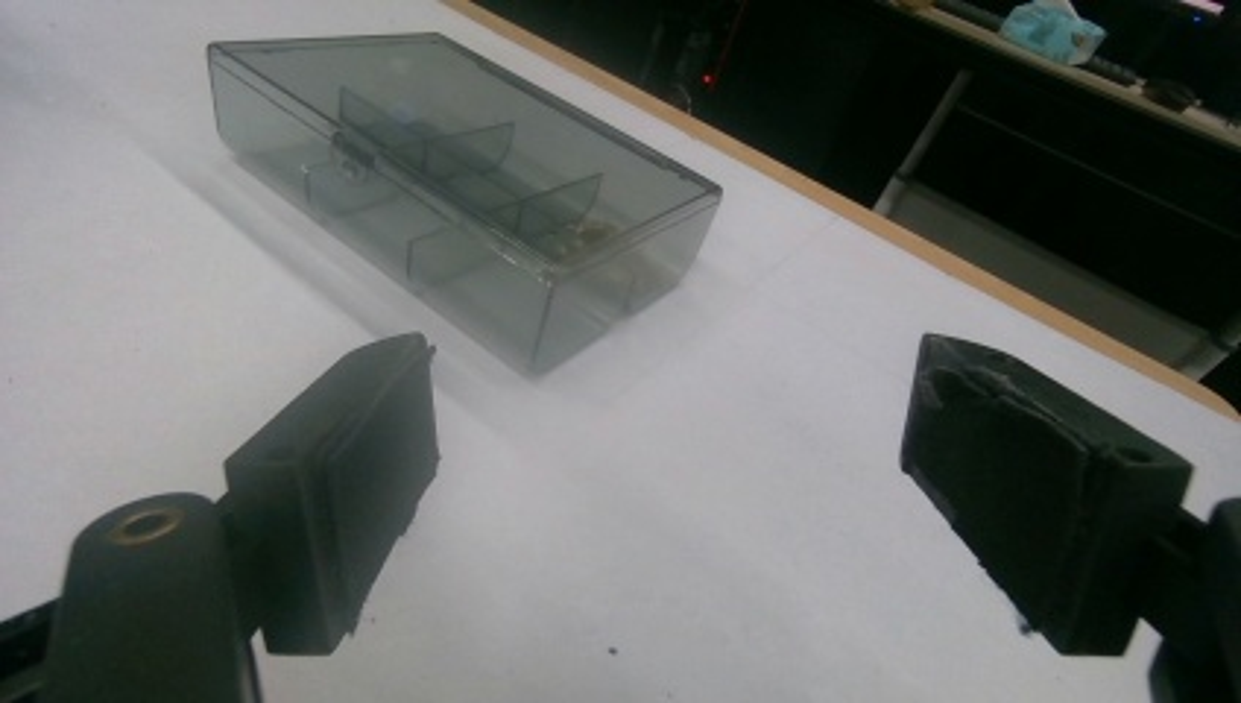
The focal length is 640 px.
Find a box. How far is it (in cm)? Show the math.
Position in the image: (528, 218)
Opposite edges: (210, 52), (656, 297)
Apparent span = √((656 − 210)² + (297 − 52)²) = 509 px
Real span ≈ 20.2 cm
Depth = focal length × real span / apparent span = 640 × 20.2 / 509 = 25.4 cm
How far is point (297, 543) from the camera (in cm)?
6.4
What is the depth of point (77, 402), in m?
0.170
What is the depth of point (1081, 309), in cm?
149.1
